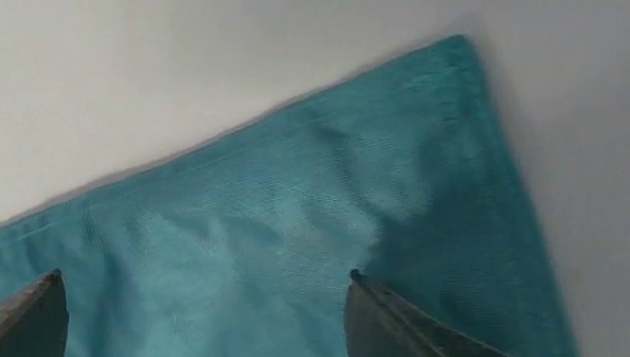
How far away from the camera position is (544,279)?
0.440 feet

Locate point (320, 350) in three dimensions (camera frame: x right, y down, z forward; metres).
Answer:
(0.001, 0.047, 0.168)

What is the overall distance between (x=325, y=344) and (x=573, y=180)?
0.245 feet

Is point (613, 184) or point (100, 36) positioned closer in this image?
point (613, 184)

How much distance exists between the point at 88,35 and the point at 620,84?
14.2 cm

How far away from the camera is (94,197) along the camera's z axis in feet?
0.666

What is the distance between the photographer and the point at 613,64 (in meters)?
0.120

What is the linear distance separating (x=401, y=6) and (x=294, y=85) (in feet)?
0.103

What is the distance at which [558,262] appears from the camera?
0.132m

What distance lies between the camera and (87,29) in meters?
0.186

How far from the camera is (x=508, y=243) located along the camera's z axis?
0.136 m

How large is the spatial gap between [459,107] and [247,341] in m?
0.092

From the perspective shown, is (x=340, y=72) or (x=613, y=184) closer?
(x=613, y=184)

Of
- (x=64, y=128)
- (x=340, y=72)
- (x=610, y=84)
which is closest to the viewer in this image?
(x=610, y=84)

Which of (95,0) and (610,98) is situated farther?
(95,0)

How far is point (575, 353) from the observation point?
0.134 metres

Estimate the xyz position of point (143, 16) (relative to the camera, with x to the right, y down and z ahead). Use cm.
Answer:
(-4.9, -4.6, 17.2)

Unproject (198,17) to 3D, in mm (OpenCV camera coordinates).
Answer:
(-31, -42, 163)

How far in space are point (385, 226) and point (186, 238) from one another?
65 mm

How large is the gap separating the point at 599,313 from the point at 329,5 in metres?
0.085

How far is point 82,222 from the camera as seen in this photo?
209mm

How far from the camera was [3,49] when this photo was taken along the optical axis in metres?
0.210

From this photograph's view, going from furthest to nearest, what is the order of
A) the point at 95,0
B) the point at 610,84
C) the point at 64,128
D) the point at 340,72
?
the point at 64,128 → the point at 95,0 → the point at 340,72 → the point at 610,84
